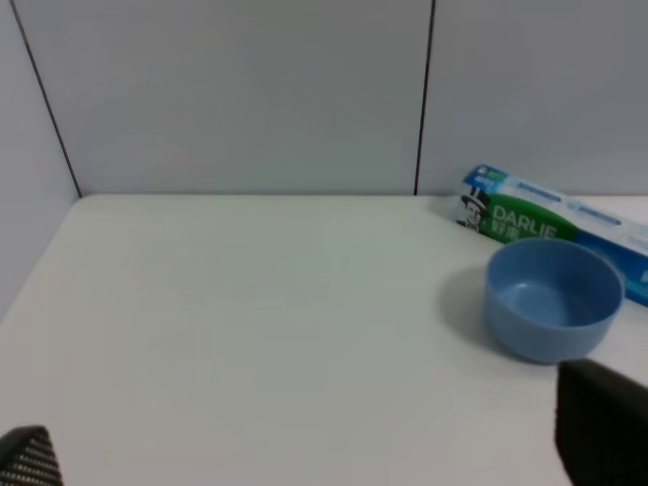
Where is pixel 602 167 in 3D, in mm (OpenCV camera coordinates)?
(323, -83, 717)

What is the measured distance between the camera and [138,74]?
647 mm

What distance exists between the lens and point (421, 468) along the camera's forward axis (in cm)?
46.7

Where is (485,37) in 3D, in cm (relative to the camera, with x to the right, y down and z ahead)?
(16.2, -20.1, 61.7)

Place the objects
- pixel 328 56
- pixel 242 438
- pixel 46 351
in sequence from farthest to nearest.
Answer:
pixel 328 56, pixel 46 351, pixel 242 438

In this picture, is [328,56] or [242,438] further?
[328,56]

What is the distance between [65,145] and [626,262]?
23.78 inches

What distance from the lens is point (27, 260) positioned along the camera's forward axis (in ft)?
2.079

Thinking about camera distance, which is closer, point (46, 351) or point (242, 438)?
point (242, 438)

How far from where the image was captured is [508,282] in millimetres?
598

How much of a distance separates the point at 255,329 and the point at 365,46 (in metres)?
0.302

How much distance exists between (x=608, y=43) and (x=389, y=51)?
21.6 centimetres

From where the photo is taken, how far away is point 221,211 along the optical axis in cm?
72.4

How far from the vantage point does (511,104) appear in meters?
0.666

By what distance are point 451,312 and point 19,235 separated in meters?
0.432

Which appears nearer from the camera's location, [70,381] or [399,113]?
[70,381]

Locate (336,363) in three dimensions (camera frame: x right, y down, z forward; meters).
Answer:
(0.012, 0.110, 0.543)

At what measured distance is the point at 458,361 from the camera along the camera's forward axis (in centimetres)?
54.6

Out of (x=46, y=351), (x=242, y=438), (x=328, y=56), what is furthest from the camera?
(x=328, y=56)

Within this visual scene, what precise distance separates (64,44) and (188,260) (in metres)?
0.251

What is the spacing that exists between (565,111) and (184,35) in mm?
408

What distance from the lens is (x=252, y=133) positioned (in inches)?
27.28

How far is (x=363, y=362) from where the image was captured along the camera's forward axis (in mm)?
544
